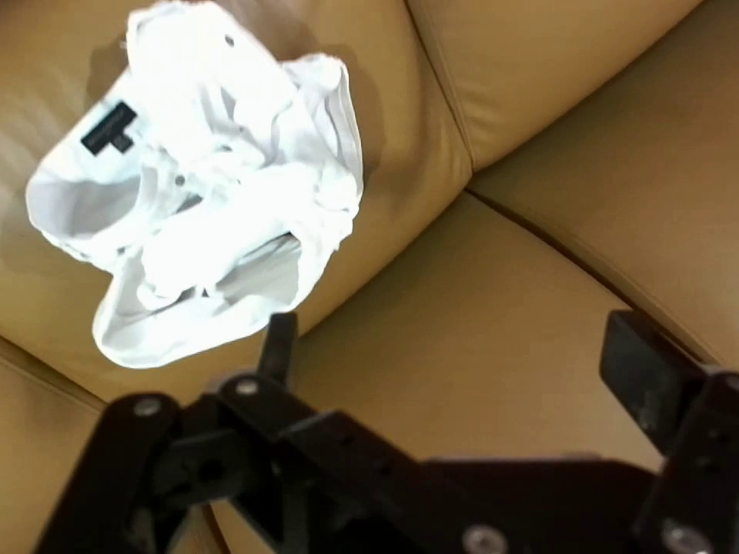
Input: The spot at column 128, row 289 — depth?
Output: 0.540m, roughly.
Input: Let me know the depth of the spot at column 233, row 65.
Output: I'd say 0.497m.
Input: The spot at column 275, row 459: more than 0.2m from the lens or not?
Output: no
